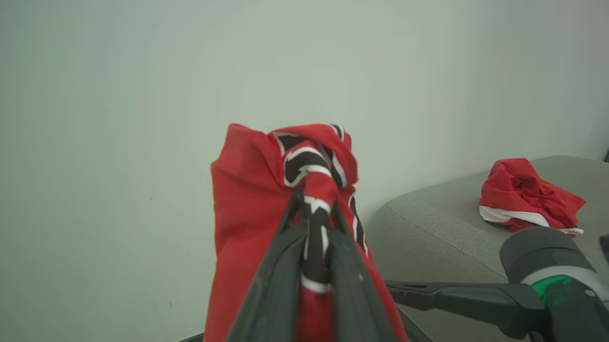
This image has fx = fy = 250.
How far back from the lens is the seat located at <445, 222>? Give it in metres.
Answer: ~0.548 m.
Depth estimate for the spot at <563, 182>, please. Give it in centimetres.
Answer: ~70.4 cm.
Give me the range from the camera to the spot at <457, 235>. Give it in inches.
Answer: ~19.9 in.
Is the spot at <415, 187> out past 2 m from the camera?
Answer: No.
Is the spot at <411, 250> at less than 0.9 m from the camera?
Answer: Yes.
